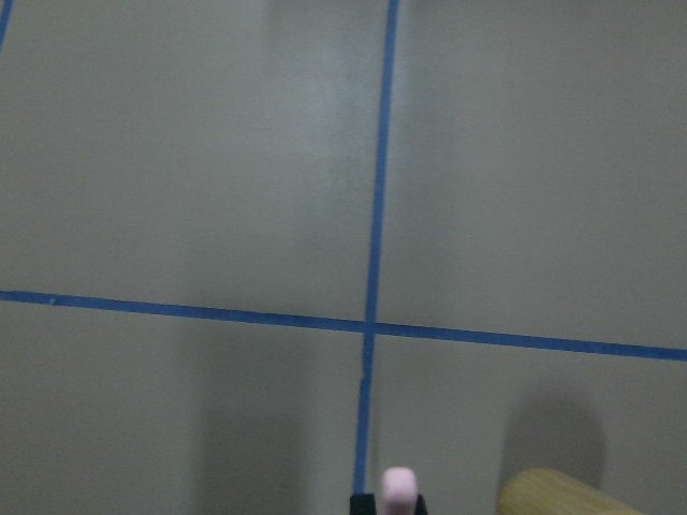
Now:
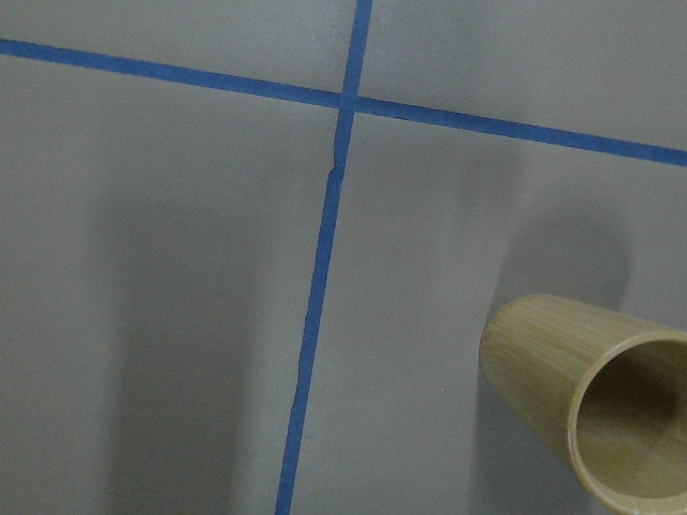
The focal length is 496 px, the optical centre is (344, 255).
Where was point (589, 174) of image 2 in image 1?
[557, 367]
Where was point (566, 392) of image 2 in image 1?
out of view
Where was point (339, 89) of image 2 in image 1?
[362, 318]
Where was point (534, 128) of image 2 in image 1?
[509, 335]
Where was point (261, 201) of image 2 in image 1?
[309, 406]
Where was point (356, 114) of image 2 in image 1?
[377, 335]
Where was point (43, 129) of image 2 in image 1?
[147, 363]
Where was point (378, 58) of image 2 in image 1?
[389, 294]
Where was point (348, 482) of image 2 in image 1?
out of view
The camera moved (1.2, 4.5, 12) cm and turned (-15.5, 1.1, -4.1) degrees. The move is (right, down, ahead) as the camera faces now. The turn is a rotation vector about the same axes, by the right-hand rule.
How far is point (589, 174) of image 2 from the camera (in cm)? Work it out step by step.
Same point in image 1: (557, 367)
Lens distortion: small
Without the rotation = (557, 367) rotated by (15.5, -1.1, 4.1) degrees = (537, 245)
Disparity in y = 245 − 174 = 71 px
Pixels from centre = 245 − 255 = -10 px
Depth = (focal length × move down − pixels from centre × move ahead) ÷ disparity = (496 × 4.5 − (-10) × 12) ÷ 71 = (2232 − (-120)) ÷ 71 = 2352 ÷ 71 = 33.1 cm
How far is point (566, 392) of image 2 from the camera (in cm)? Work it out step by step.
Same point in image 1: out of view, so can't triangulate
Estimated depth ≈ 21.5 cm
